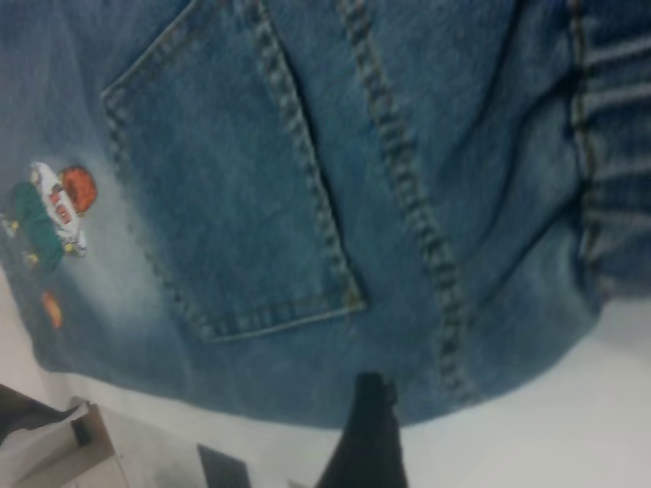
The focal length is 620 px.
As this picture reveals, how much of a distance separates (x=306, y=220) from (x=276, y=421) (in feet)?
0.389

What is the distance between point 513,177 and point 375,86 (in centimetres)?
4.8

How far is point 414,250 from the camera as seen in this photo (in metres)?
0.192

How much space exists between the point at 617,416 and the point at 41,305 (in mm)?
430

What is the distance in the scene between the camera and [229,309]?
0.921 feet

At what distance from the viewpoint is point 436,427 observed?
220 millimetres

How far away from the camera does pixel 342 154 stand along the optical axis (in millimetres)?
198

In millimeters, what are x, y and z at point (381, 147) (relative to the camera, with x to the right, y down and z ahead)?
(19, -31, 187)

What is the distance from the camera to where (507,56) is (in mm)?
151

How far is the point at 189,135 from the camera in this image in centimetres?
25.2

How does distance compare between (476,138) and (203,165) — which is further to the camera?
(203,165)

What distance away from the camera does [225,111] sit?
23.0 centimetres

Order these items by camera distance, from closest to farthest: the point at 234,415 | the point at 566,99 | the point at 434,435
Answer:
1. the point at 566,99
2. the point at 434,435
3. the point at 234,415

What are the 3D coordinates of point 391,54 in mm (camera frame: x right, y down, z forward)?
(20, -54, 172)

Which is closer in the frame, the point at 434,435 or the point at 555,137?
the point at 555,137

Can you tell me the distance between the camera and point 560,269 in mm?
160

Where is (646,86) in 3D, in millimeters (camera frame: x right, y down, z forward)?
(70, -35, 133)

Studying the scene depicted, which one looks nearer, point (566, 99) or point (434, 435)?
point (566, 99)

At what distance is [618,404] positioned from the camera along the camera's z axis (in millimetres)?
166

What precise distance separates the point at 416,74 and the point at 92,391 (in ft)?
1.340

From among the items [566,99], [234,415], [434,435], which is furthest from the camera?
[234,415]

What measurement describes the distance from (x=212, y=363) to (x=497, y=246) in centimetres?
18.7
